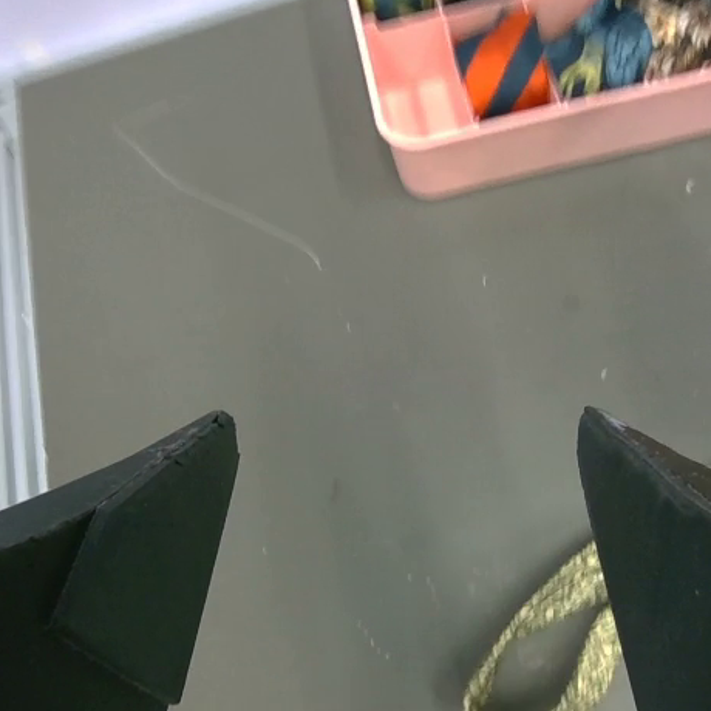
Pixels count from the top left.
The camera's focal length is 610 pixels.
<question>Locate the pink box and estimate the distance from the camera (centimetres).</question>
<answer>x=594, y=121, 40.5 centimeters</answer>
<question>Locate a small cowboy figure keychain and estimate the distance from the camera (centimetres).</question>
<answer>Small cowboy figure keychain not found</answer>
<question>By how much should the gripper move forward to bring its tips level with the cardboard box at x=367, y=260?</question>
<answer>No cardboard box in view</answer>
